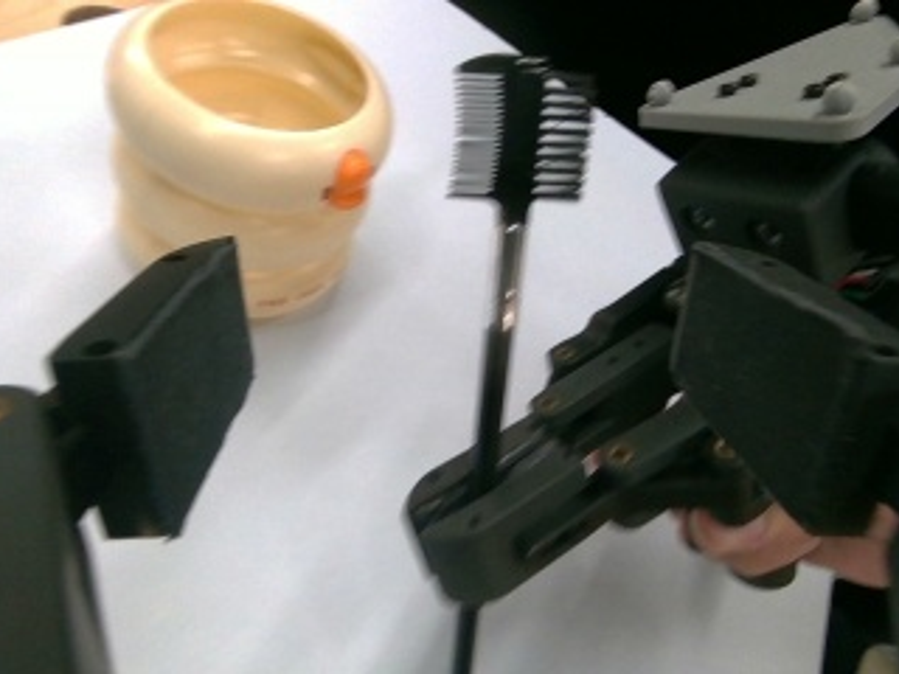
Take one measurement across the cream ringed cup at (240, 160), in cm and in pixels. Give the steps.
Physical size ≈ 9.4 cm
Opposite edges: (119, 160), (383, 160)
Apparent size = 383 − 119 = 264 px
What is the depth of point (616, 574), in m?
0.259
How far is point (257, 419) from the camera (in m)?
0.244
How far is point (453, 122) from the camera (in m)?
0.409
